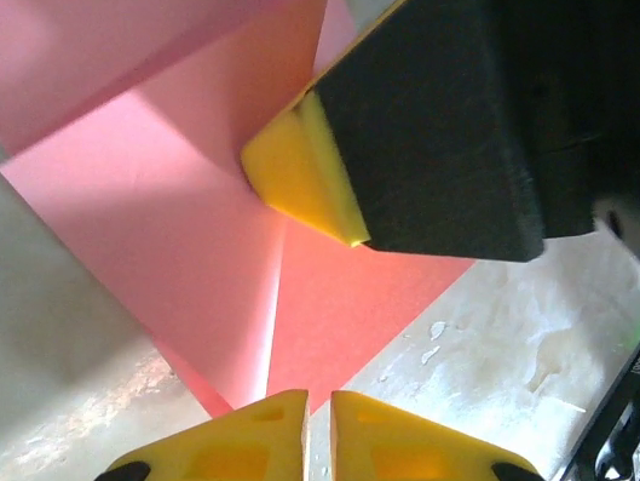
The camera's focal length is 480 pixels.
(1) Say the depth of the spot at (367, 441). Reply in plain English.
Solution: Relative to the camera, the spot at (367, 441) sits at a depth of 2.8 inches.
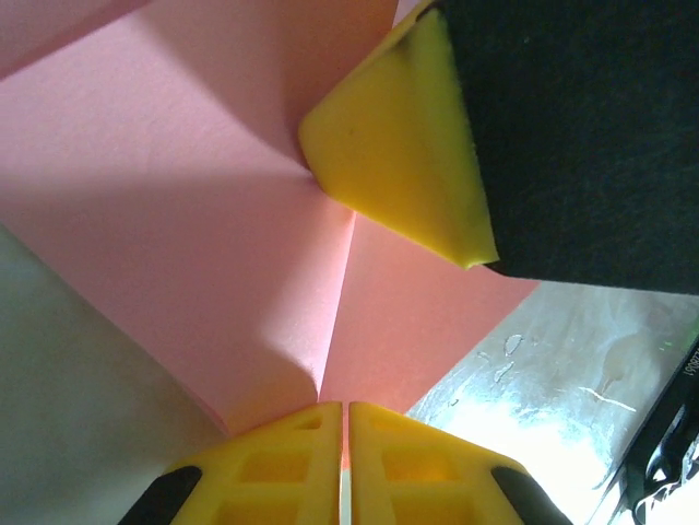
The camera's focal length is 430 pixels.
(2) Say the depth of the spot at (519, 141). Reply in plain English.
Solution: Relative to the camera, the spot at (519, 141) sits at a depth of 1.9 inches.
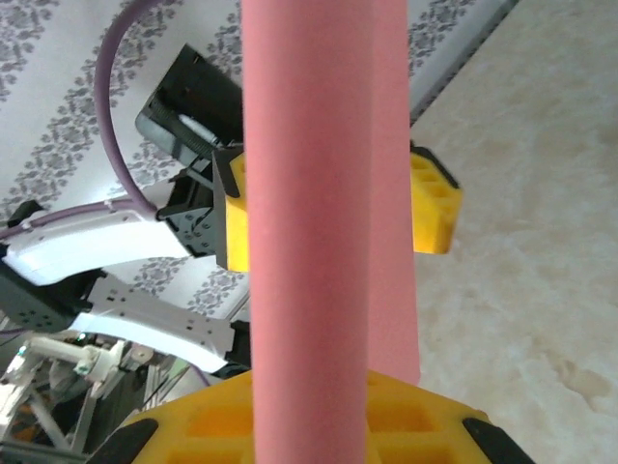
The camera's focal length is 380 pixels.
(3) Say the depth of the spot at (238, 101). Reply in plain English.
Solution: Relative to the camera, the spot at (238, 101) sits at a depth of 10.6 inches.
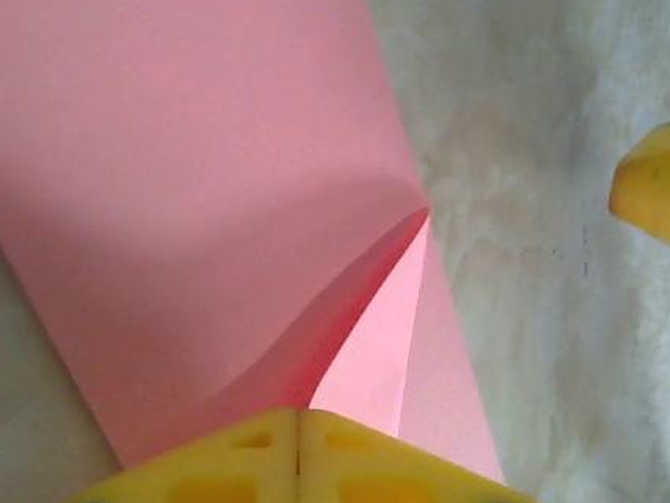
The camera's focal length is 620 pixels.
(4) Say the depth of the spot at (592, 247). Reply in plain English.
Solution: Relative to the camera, the spot at (592, 247) sits at a depth of 10.1 inches.
